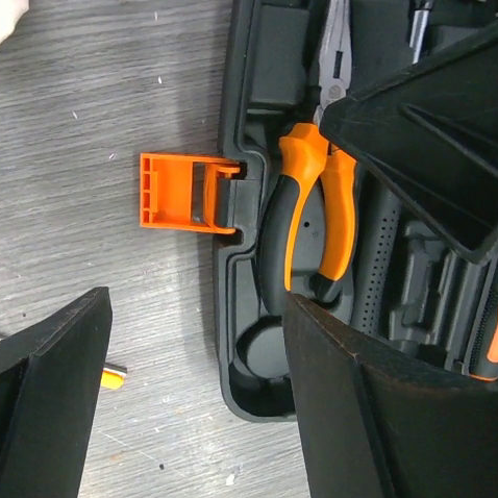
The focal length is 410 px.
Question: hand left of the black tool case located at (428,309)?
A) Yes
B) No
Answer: A) Yes

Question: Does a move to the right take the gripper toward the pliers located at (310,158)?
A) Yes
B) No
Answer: A) Yes

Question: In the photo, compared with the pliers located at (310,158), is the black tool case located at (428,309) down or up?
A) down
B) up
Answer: A) down

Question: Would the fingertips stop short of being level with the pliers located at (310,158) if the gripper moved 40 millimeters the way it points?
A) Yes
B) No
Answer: A) Yes

